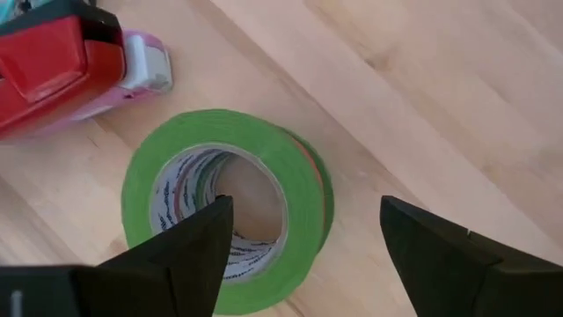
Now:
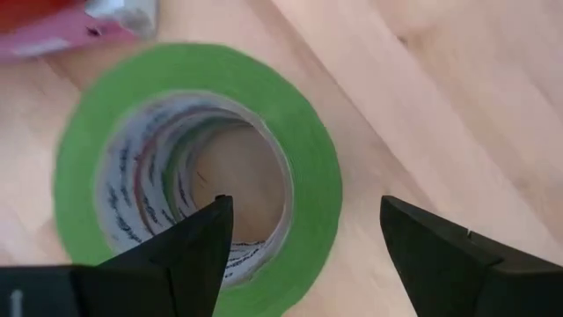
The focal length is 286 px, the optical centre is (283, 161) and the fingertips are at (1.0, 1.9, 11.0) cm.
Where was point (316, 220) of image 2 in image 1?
[305, 225]
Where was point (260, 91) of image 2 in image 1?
[253, 138]
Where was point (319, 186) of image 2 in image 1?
[304, 200]
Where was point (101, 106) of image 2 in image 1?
[147, 163]
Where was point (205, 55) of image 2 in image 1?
[211, 119]
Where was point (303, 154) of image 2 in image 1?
[290, 179]
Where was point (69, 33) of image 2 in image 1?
[111, 101]
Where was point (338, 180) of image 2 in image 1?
[320, 195]
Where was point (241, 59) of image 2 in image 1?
[237, 117]
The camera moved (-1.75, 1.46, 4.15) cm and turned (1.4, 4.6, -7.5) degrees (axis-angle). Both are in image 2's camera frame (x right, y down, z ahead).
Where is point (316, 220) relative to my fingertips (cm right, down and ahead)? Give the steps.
In image 1: (305, 225)
Lens distortion: small
Without the rotation = (305, 225) rotated by (-1.4, -4.6, 7.5) degrees = (273, 233)
Shift in x = 273 − 316 = -43 px
Pixels from centre = 273 − 283 = -10 px
Depth = (focal length × move right − pixels from centre × move ahead) ÷ shift = (286 × (-1.75) − (-10) × 4.15) ÷ (-43) = (-500.5 − (-41.5)) ÷ (-43) = -459 ÷ (-43) = 10.7 cm
Right of the camera = (x − centre x) × depth ÷ focal length = (316 − 283) × 10.7 ÷ 286 = 1.2 cm
Down from the camera = (y − centre y) × depth ÷ focal length = (220 − 161) × 10.7 ÷ 286 = 2.2 cm
Offset = (right, down, depth) − fingertips = (1.2, 2.2, 10.7) − (1.0, 1.9, 11.0) = (0.2, 0.3, -0.3) cm
Would closing now pinch that exact spot? yes
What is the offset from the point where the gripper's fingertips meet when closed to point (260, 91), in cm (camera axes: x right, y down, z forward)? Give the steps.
In image 1: (253, 138)
Lens distortion: small
Without the rotation = (253, 138) rotated by (-1.4, -4.6, 7.5) degrees = (233, 140)
Shift in y = 140 − 91 = 49 px
Pixels from centre = 140 − 161 = -21 px
Depth = (focal length × move down − pixels from centre × move ahead) ÷ shift = (286 × 1.46 − (-21) × 4.15) ÷ 49 = (417.56 − (-87.15)) ÷ 49 = 504.71 ÷ 49 = 10.3 cm
Right of the camera = (x − centre x) × depth ÷ focal length = (260 − 283) × 10.3 ÷ 286 = -0.8 cm
Down from the camera = (y − centre y) × depth ÷ focal length = (91 − 161) × 10.3 ÷ 286 = -2.5 cm
Offset = (right, down, depth) − fingertips = (-0.8, -2.5, 10.3) − (1.0, 1.9, 11.0) = (-1.8, -4.4, -0.7) cm
Would closing now pinch that exact spot? no
